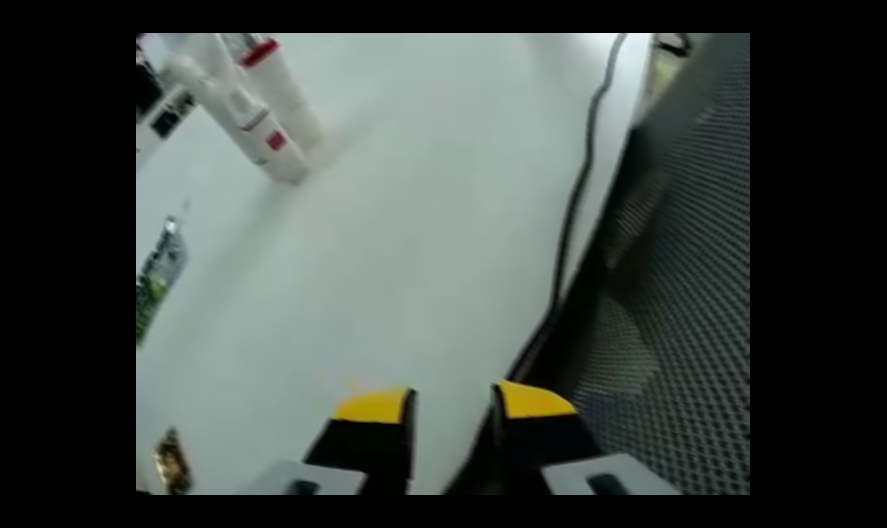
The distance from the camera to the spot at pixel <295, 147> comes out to 26.5 cm.
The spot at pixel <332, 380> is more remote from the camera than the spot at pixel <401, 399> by 8.3 cm.
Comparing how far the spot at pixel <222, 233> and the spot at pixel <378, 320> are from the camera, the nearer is the spot at pixel <378, 320>.
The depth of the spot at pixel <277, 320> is 21.3 cm.
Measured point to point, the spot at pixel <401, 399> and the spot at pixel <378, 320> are 9.9 cm apart.
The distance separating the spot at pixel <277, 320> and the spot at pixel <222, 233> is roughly 15.8 cm.
